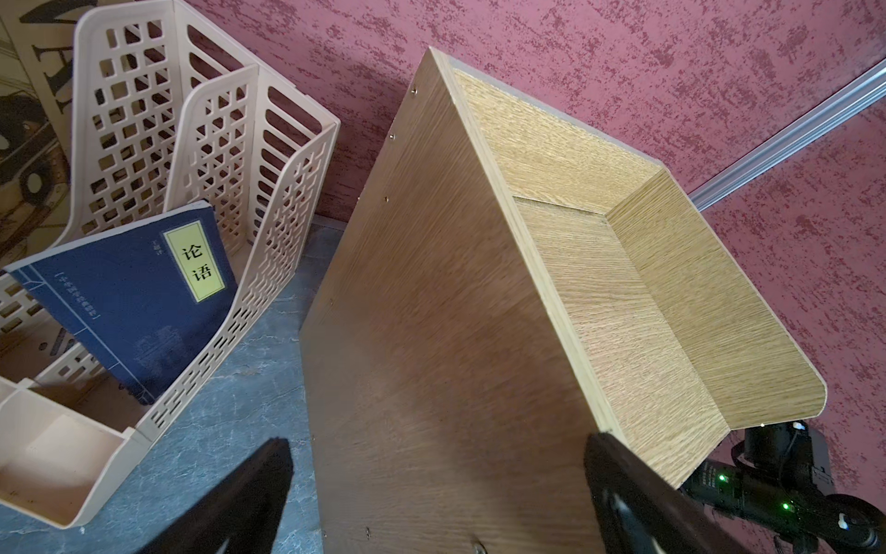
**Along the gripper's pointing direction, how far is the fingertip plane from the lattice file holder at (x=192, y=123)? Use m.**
0.213

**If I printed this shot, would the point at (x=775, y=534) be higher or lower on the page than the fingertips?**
lower

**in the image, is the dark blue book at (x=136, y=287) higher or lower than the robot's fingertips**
higher

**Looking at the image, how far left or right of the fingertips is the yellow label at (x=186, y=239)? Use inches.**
left 9.6

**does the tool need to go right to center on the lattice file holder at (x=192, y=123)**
no

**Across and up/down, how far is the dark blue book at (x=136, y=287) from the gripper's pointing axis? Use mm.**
left 277, then down 50

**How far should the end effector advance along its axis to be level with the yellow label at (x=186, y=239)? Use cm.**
22.0

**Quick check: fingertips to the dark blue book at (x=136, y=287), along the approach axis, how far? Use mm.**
187

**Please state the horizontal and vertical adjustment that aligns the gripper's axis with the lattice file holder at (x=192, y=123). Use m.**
left 0.200, then up 0.077

